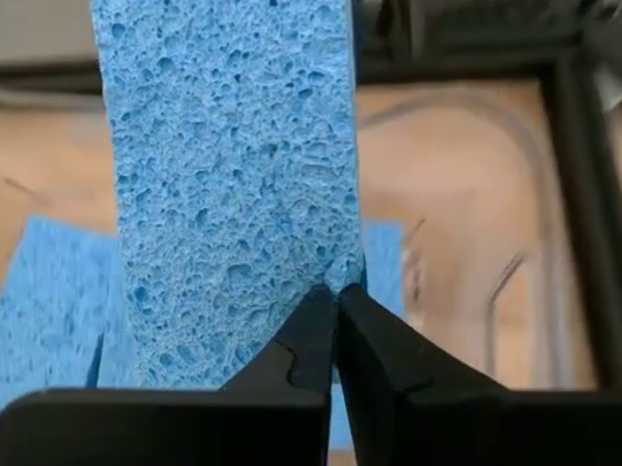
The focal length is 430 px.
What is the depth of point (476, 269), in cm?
22.3
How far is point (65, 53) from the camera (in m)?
0.273
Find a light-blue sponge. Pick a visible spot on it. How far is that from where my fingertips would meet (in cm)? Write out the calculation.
Where the fingertips would meet: at (328, 299), depth ≈ 10.9 cm
Light-blue sponge: at (226, 65), depth ≈ 10.6 cm
Forward = object depth − fingertip depth = 10.6 − 10.9 = -0.3 cm
Right of the fingertips ≈ -2.5 cm
Down from the fingertips ≈ -5.8 cm
Straight-line distance = √(forward² + right² + down²) = √((-0.3)² + (-2.5)² + (-5.8)²) = 6.3 cm
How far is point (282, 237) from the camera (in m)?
0.109
